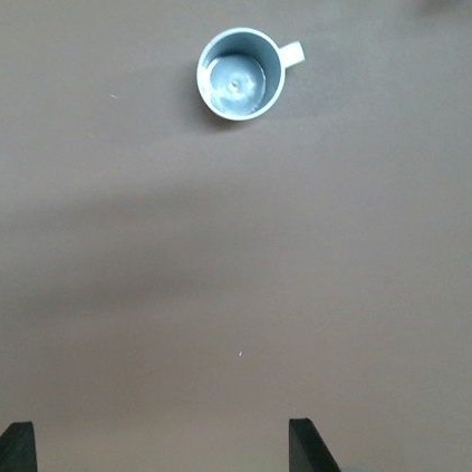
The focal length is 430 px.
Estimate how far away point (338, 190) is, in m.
0.528
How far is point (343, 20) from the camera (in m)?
0.473
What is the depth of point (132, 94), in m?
0.503
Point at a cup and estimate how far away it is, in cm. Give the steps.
Pixel: (242, 66)
Edges: (214, 113), (266, 36)
Size in pixels = √((266 - 214)² + (113 - 36)²) = 93 px
Physical size ≈ 9.9 cm
Depth = focal length × physical size / size in pixels = 430 × 9.9 / 93 = 45.8 cm
